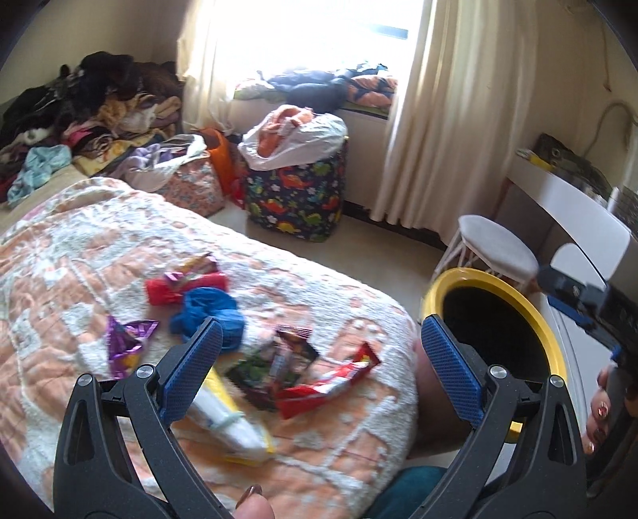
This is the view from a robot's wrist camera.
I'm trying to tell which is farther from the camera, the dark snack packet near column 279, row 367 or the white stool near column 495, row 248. The white stool.
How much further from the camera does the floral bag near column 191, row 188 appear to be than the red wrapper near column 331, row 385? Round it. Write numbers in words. Thirty-seven inches.
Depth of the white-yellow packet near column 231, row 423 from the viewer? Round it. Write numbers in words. Five inches.
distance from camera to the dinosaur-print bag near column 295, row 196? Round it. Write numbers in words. Forty-two inches.
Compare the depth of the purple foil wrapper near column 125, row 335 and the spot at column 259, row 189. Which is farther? The spot at column 259, row 189.
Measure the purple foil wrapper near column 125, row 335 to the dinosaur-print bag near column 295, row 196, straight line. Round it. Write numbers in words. Thirty-eight inches.
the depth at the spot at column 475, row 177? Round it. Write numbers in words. Thirty-eight inches.
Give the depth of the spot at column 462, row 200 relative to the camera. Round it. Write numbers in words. Forty-three inches.
